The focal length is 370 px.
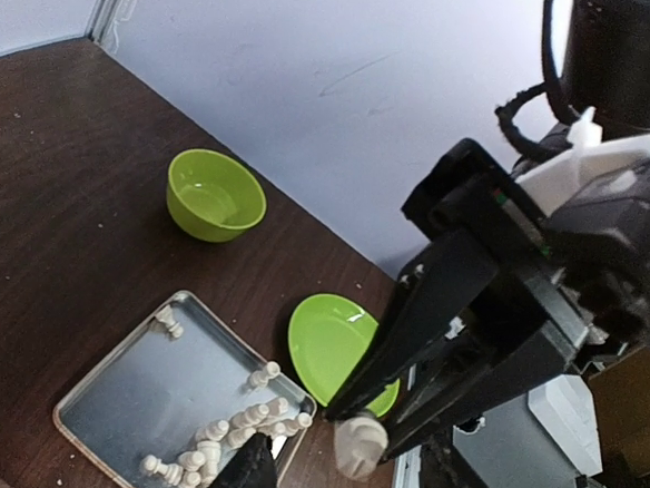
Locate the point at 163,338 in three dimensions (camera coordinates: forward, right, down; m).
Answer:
(0.294, -0.139, 0.079)

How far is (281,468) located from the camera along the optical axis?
276 millimetres

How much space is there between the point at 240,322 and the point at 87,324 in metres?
0.148

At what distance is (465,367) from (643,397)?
2.613 meters

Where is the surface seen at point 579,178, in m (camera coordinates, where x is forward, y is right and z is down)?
(0.079, 0.064, -0.017)

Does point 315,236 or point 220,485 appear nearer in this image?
point 220,485

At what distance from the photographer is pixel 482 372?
10.9 centimetres

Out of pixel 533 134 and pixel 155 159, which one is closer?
pixel 155 159

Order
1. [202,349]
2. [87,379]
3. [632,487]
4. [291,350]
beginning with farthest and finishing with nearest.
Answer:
[632,487] → [291,350] → [202,349] → [87,379]

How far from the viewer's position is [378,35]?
0.455 meters

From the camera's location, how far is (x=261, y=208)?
40.4cm

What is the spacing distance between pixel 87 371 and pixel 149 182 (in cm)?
22.7

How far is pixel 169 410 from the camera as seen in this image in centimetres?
25.8

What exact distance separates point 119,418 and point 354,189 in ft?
1.501

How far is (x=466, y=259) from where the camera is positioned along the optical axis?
10.8 centimetres

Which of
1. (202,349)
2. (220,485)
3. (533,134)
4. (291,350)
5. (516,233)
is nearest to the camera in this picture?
(220,485)

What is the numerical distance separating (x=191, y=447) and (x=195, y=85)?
521mm

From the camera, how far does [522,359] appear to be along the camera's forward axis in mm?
103

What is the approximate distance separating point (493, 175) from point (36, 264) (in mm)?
333

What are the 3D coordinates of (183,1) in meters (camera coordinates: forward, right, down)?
(0.480, -0.227, -0.381)

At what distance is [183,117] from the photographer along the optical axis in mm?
504

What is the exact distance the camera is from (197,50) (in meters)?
0.519

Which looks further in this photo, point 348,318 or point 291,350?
point 348,318
